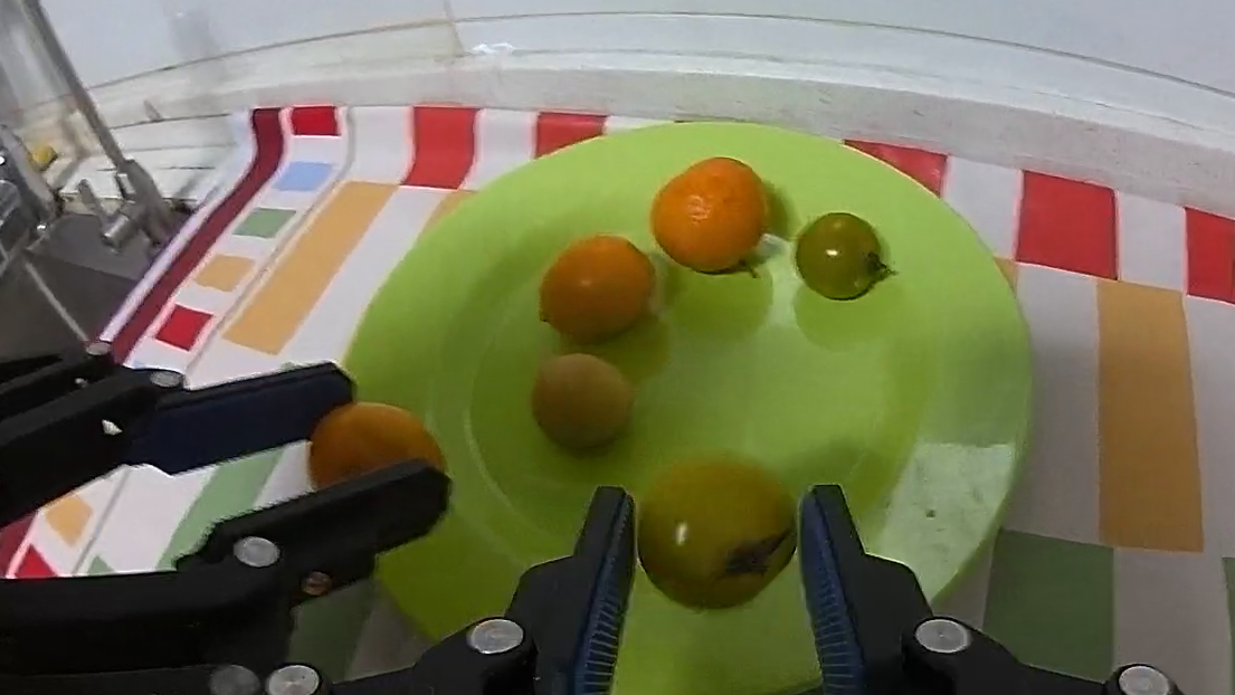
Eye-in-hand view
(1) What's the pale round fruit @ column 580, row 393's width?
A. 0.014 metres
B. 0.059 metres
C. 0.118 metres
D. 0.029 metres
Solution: D. 0.029 metres
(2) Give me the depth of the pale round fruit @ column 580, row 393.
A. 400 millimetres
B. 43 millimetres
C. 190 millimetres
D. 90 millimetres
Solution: C. 190 millimetres
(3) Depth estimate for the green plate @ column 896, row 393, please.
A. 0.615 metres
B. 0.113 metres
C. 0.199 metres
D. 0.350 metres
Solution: C. 0.199 metres
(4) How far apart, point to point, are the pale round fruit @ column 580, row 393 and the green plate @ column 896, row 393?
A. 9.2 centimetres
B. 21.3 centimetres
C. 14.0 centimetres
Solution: A. 9.2 centimetres
